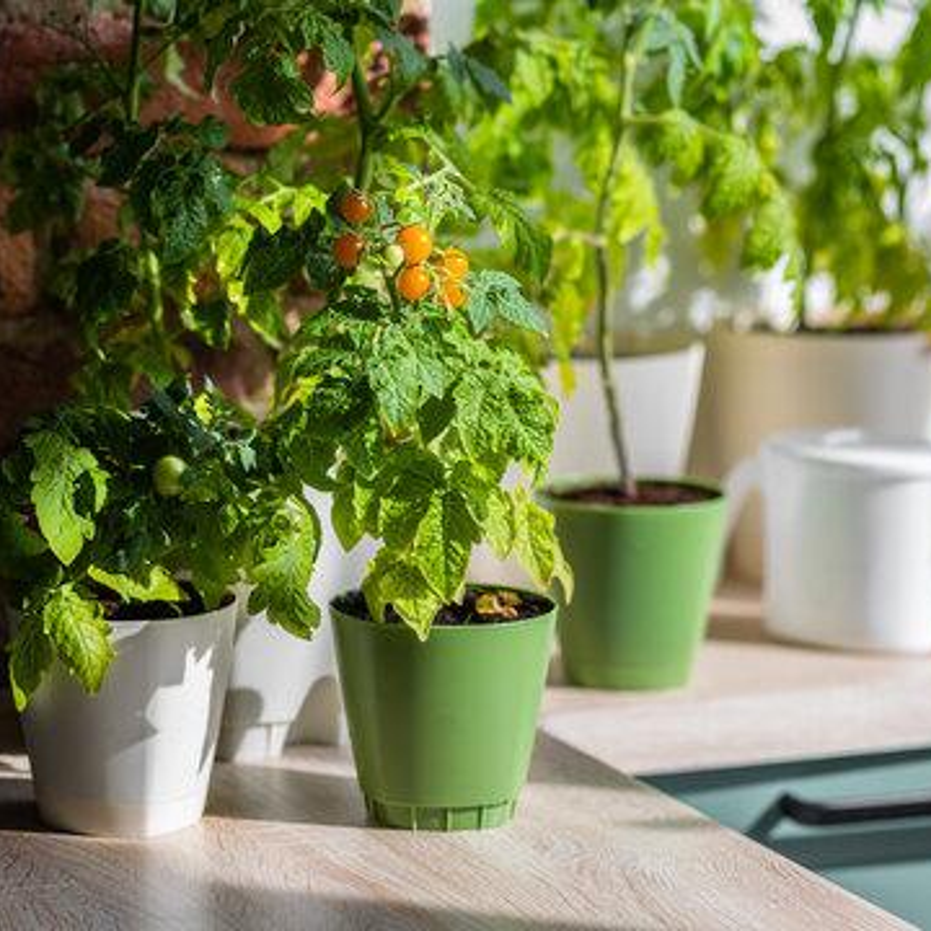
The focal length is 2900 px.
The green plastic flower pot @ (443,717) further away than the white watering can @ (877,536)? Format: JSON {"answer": false}
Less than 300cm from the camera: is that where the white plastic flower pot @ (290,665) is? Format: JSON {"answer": true}
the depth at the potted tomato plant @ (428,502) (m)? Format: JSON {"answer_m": 1.715}
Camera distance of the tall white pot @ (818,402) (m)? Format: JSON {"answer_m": 2.521}
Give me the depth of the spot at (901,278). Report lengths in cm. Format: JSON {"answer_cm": 251.4}
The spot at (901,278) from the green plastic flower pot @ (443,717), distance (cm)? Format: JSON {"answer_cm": 88.4}
